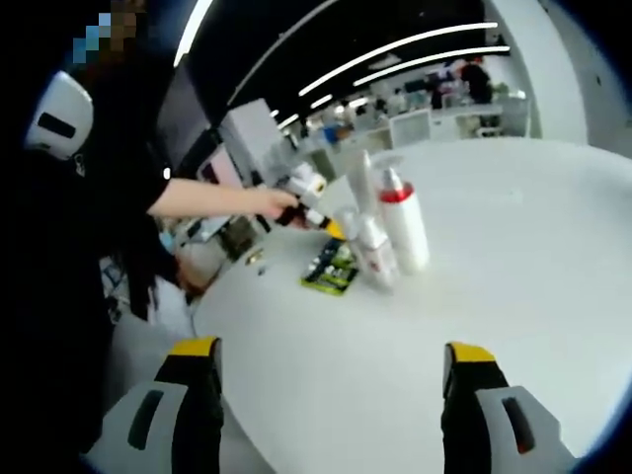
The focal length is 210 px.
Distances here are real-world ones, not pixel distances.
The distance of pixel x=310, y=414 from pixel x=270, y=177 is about 15.4 feet.
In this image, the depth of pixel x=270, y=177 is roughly 14.3 feet.
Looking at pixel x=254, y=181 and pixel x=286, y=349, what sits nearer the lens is pixel x=286, y=349.
